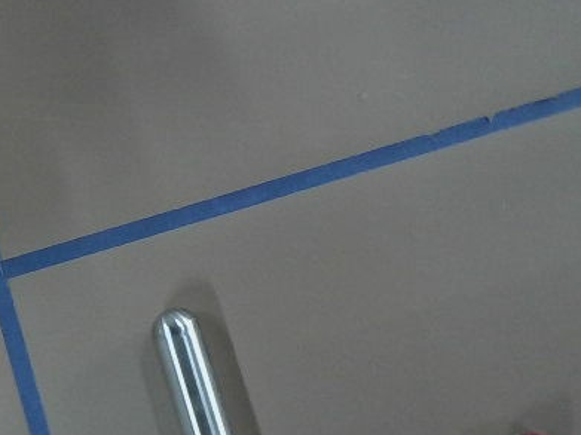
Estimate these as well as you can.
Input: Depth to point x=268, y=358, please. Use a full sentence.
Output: From the viewpoint of this photo, point x=268, y=358 is 353 millimeters away.
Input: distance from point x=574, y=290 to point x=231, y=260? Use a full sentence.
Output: The real-world distance between point x=574, y=290 and point x=231, y=260 is approximately 177 millimeters.
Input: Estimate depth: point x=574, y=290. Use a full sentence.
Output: The depth of point x=574, y=290 is 365 millimeters.
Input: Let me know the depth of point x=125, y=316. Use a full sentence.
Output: The camera depth at point x=125, y=316 is 348 millimeters.
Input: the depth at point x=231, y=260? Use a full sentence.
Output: Point x=231, y=260 appears at a camera distance of 353 millimeters.
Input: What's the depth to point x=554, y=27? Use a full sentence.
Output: Along the camera's viewing axis, point x=554, y=27 is 367 millimeters out.
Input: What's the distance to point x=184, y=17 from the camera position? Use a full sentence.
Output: Point x=184, y=17 sits 354 millimeters from the camera.
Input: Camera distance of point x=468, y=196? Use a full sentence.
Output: Point x=468, y=196 appears at a camera distance of 362 millimeters.
